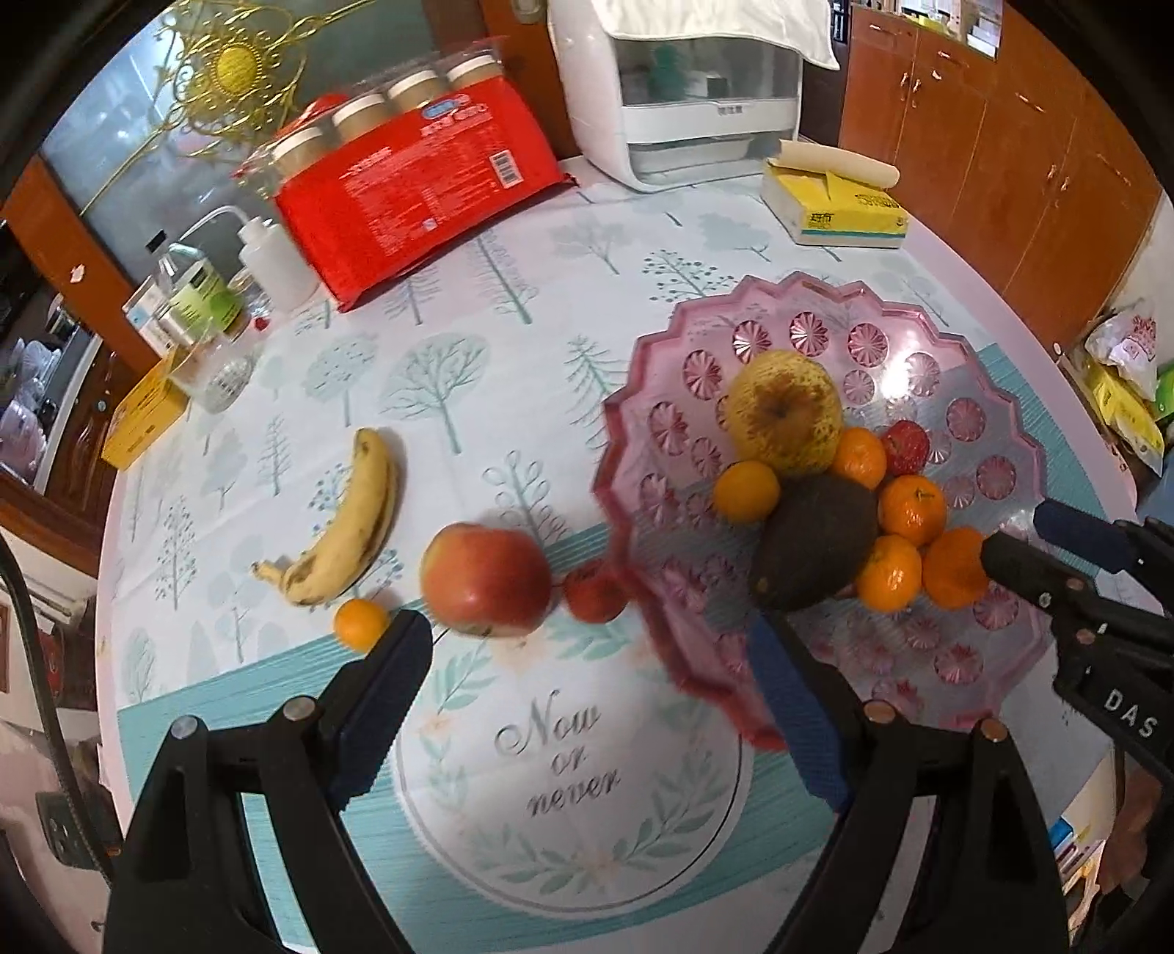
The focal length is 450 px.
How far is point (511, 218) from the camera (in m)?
0.428
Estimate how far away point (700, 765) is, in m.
0.201
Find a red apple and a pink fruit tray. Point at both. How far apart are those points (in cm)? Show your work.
Red apple: pixel (486, 580), depth: about 20.0 cm
Pink fruit tray: pixel (646, 412), depth: about 22.6 cm
Gap across the image: about 11.1 cm
Depth gap = 22.6 - 20.0 = 2.6 cm
Total distance = sqrt(gap across the image^2 + depth gap^2) = sqrt(11.1^2 + 2.6^2) = 11.4 cm
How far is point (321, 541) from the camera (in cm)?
25.3
